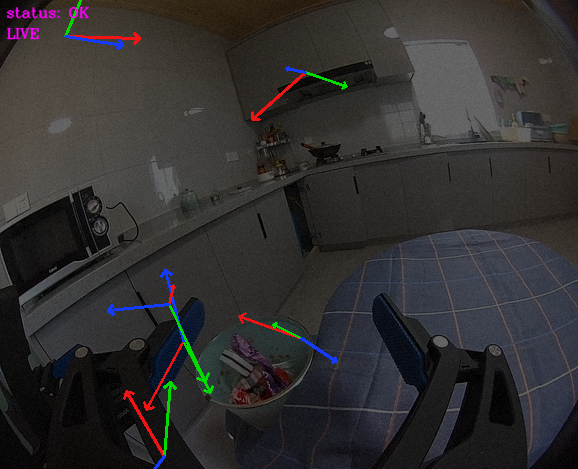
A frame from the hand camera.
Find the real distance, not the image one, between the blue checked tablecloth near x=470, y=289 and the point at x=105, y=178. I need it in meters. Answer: ~1.55 m
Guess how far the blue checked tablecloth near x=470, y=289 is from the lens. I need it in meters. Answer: ~0.30 m
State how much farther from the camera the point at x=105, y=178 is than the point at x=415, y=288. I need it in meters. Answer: ~0.55 m
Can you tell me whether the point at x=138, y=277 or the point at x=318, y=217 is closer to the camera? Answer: the point at x=138, y=277
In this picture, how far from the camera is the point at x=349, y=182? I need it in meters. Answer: ~1.76 m
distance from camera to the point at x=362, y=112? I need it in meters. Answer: ~1.93 m
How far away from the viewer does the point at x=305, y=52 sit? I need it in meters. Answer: ~1.59 m
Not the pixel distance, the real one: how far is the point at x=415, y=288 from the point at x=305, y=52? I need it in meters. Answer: ~2.23 m
